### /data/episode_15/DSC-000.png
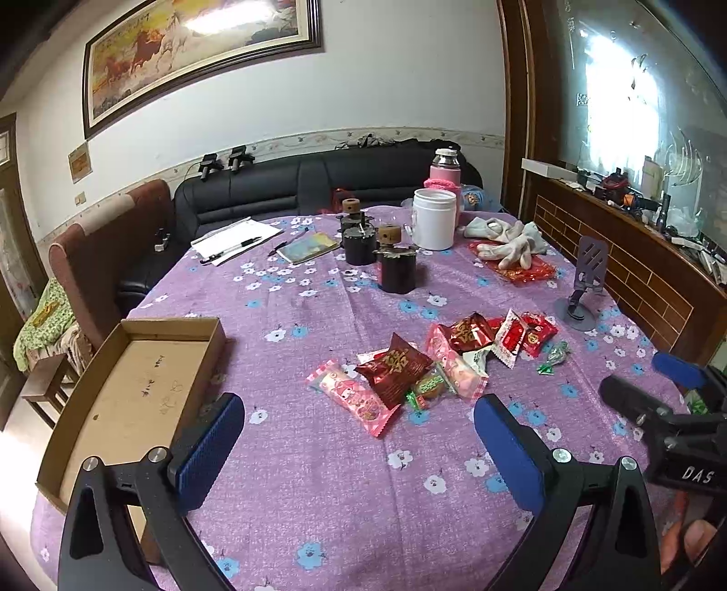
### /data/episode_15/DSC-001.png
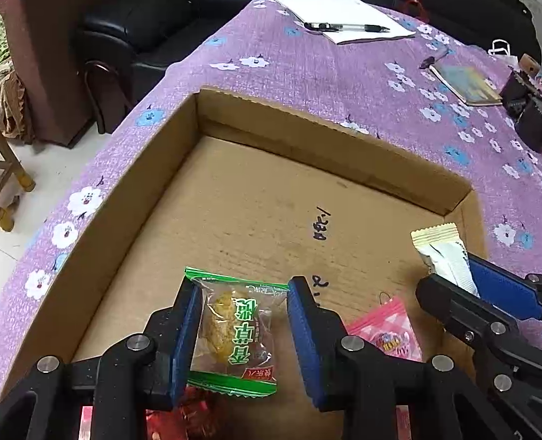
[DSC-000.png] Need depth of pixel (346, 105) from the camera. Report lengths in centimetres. Roughly 132.3 cm.
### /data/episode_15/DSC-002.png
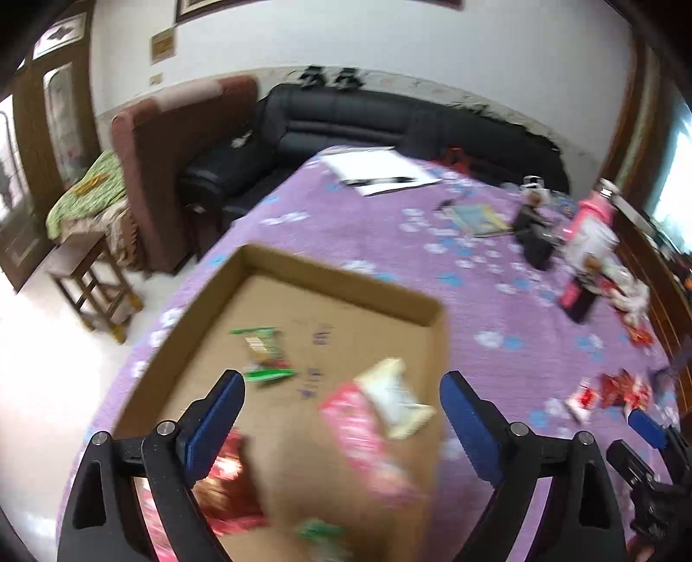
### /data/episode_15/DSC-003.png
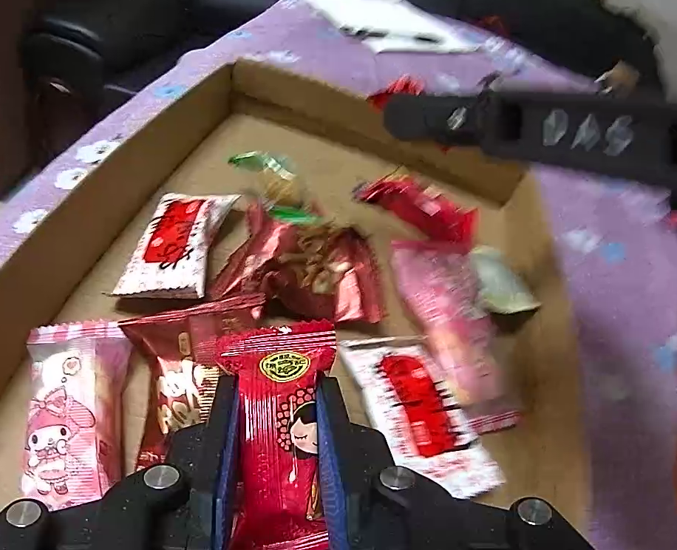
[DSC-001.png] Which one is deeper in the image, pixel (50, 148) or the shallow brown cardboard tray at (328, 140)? Pixel (50, 148) is the farther one.
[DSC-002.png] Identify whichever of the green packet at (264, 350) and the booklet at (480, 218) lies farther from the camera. The booklet sits farther back.
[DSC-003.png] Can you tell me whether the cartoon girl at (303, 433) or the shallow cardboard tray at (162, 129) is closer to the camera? The cartoon girl is nearer the lens.
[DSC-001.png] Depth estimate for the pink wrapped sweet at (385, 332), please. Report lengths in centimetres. About 12.3 cm.
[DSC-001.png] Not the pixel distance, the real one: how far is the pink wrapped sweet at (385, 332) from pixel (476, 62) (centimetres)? It comes to 51.8 cm.
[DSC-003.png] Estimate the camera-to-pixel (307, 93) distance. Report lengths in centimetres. Close to 26.5 cm.
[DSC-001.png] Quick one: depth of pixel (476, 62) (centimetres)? Close to 39.1 cm.
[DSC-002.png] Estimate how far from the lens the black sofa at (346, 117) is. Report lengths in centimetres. The depth is 112.5 cm.
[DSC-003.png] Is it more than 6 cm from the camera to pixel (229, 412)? yes
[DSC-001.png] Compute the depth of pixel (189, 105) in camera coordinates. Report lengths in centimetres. Approximately 18.2 cm.
